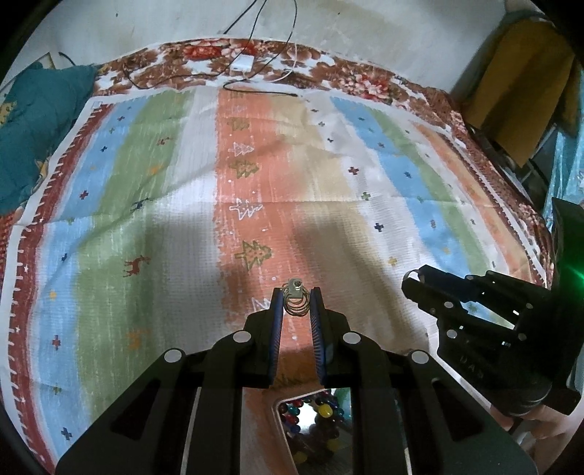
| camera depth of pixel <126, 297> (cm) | 18.3 |
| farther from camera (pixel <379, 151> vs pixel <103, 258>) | pixel <379, 151> |
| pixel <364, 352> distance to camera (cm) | 6.9 |
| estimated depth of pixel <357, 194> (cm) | 34.7 |
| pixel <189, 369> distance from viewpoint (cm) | 6.4 |
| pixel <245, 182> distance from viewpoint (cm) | 30.1 |
